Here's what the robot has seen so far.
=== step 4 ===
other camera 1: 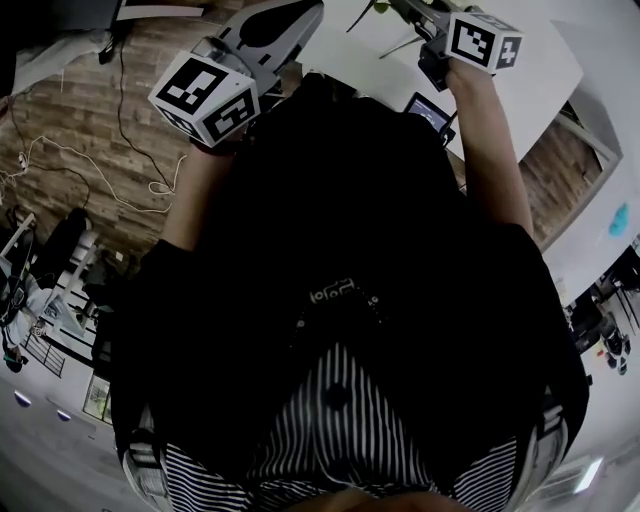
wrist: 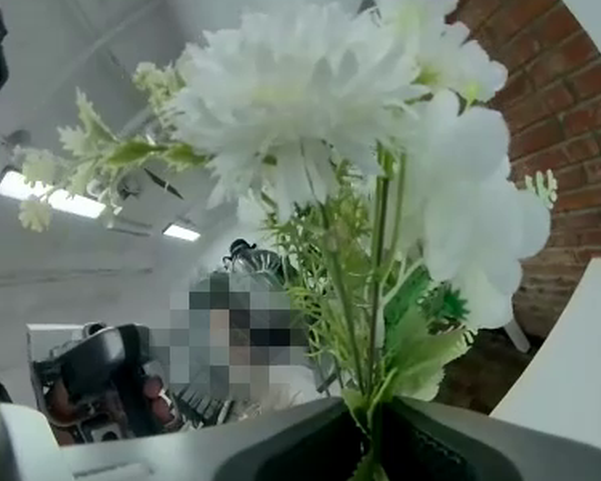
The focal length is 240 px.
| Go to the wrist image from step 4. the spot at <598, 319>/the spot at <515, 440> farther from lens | The spot at <598, 319>. |
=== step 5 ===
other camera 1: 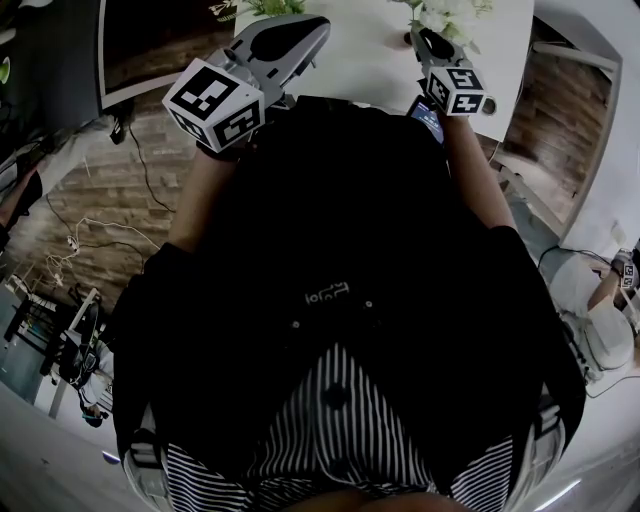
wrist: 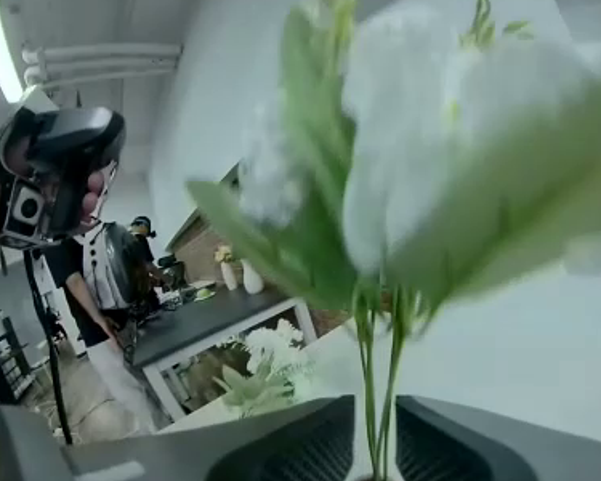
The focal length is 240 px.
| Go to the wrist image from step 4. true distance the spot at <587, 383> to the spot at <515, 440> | 11.8 in. |
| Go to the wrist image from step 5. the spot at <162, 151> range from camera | 117.9 in. |
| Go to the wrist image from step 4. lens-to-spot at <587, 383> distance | 4.7 in. |
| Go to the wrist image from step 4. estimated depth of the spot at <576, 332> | 7.0 in. |
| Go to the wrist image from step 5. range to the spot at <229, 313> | 45.1 in. |
